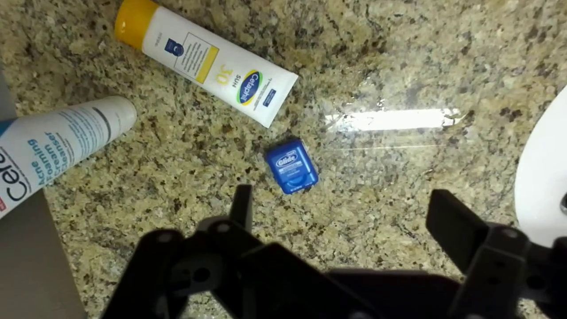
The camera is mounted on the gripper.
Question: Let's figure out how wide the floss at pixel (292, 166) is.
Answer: I'd put it at 4.2 centimeters.

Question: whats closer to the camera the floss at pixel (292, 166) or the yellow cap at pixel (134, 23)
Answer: The nearer one is the yellow cap.

